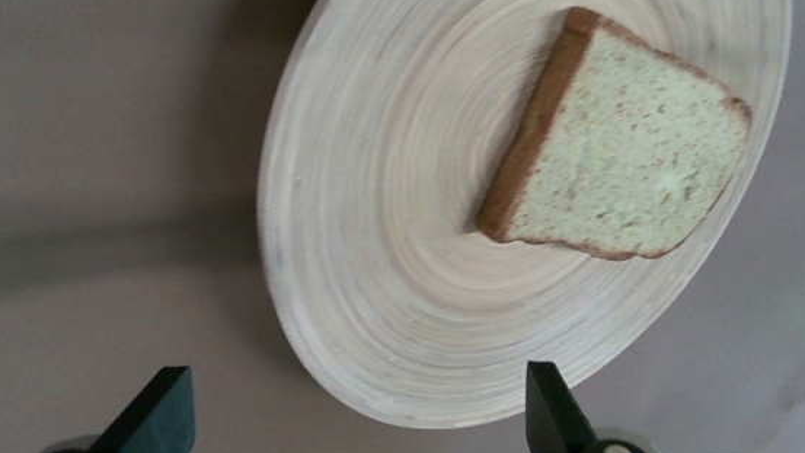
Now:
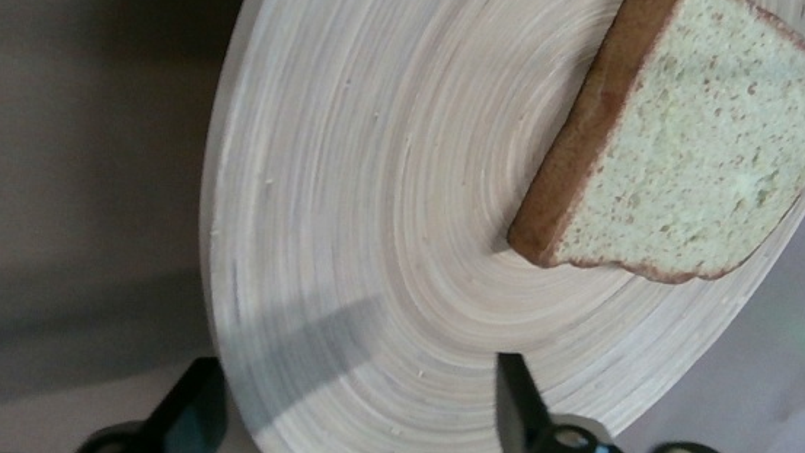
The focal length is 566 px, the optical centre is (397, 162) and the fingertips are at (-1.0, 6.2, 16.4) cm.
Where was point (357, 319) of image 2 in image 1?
[360, 274]
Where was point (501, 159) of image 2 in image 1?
[465, 164]
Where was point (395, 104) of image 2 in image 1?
[380, 129]
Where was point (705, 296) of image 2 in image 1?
[654, 274]
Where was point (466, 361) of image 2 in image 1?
[447, 314]
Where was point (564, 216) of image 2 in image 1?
[512, 205]
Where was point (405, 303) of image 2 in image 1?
[396, 266]
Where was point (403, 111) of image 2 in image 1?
[387, 133]
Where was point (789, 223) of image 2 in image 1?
[724, 213]
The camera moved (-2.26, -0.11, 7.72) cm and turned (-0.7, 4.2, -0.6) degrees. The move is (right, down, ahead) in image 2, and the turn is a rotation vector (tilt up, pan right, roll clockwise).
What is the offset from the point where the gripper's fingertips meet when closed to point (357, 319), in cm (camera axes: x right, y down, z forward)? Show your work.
In image 1: (360, 274)
Lens distortion: small
With the camera's turn undone = (360, 274) rotated by (0.7, -4.2, 0.6) degrees = (317, 267)
Disparity in y = 267 - 319 = -52 px
Pixels from centre = 267 - 162 = 105 px
Depth = (focal length * move down - pixels from centre * move ahead) / disparity = (566 * (-0.11) - 105 * 7.72) / (-52) = (-62.26 - 810.6) / (-52) = -872.86 / (-52) = 16.8 cm
Right of the camera = (x - centre x) * depth / focal length = (357 - 397) * 16.8 / 566 = -1.2 cm
Down from the camera = (y - centre y) * depth / focal length = (319 - 162) * 16.8 / 566 = 4.7 cm
From the fingertips = (right, down, depth) - fingertips = (-1.2, 4.7, 16.8) - (-1.0, 6.2, 16.4) = (-0.2, -1.5, 0.4) cm
Is that point where the fingertips would close? maybe
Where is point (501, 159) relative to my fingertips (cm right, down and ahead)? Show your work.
In image 1: (465, 164)
Lens distortion: small
With the camera's turn undone = (465, 164) rotated by (0.7, -4.2, 0.6) degrees = (423, 158)
Disparity in x = 423 - 501 = -78 px
Pixels from centre = 423 - 397 = 26 px
Depth = (focal length * move right - pixels from centre * move ahead) / disparity = (566 * (-2.26) - 26 * 7.72) / (-78) = (-1279.16 - 200.72) / (-78) = -1479.88 / (-78) = 19.0 cm
Right of the camera = (x - centre x) * depth / focal length = (501 - 397) * 19.0 / 566 = 3.5 cm
Down from the camera = (y - centre y) * depth / focal length = (159 - 162) * 19.0 / 566 = -0.1 cm
From the fingertips = (right, down, depth) - fingertips = (3.5, -0.1, 19.0) - (-1.0, 6.2, 16.4) = (4.5, -6.3, 2.6) cm
Is that point where the fingertips would close? no
